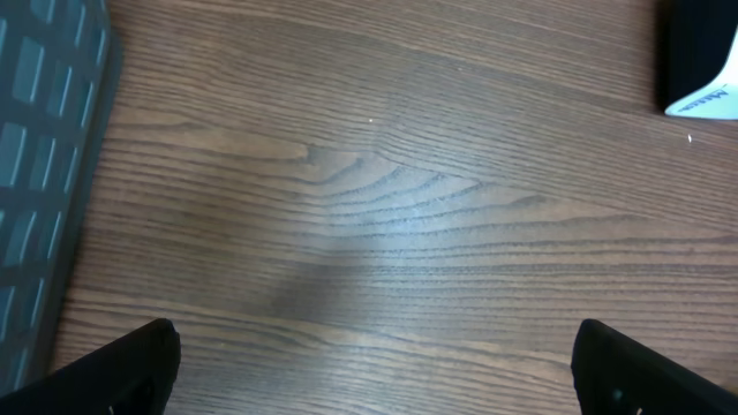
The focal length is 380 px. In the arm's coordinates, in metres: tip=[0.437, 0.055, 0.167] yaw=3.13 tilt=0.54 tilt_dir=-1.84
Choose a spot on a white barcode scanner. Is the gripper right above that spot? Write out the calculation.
White barcode scanner: at (703, 32)
Going straight down, the gripper lands at: (331, 271)
Offset right in the picture ≈ 0.266 m
Offset up in the picture ≈ 0.176 m
Picture right, in the arm's axes = (cos(yaw), sin(yaw)) = (cos(3.13), sin(3.13)) = (-1.000, 0.012)
Picture up, in the arm's axes = (-sin(yaw), cos(yaw)) = (-0.012, -1.000)
Move = offset right × picture right + offset up × picture up = 0.266 × (-1.000, 0.012) + 0.176 × (-0.012, -1.000) = (-0.268, -0.173) m
Target = tip + move = (0.437, 0.055) + (-0.268, -0.173) = (0.169, -0.118) m
Length of the move = √((-0.268)² + (-0.173)²) = 0.319 m
Lined up (within 0.02 m)? 0.319 ≥ 0.02, so no
